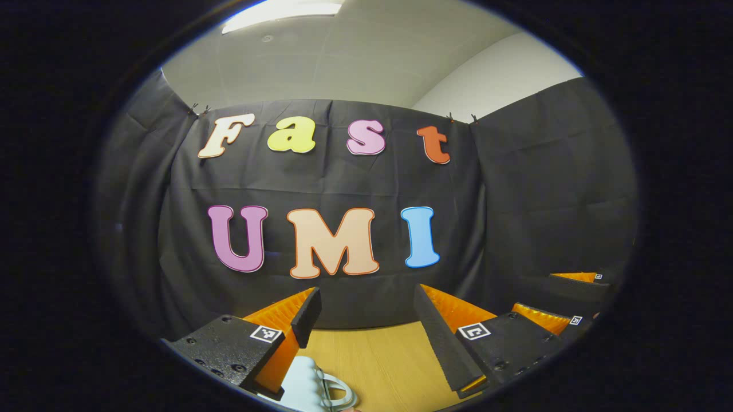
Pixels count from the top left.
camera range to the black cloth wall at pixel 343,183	76.8 centimeters
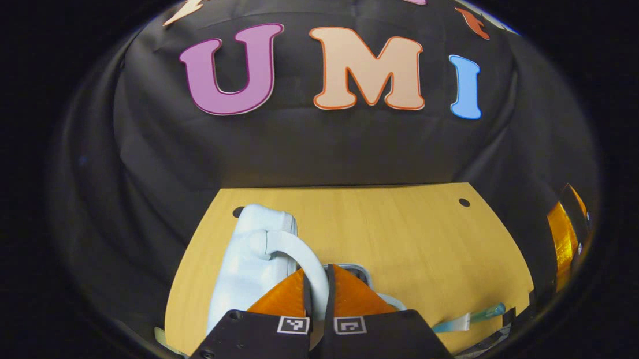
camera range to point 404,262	41.5 centimeters
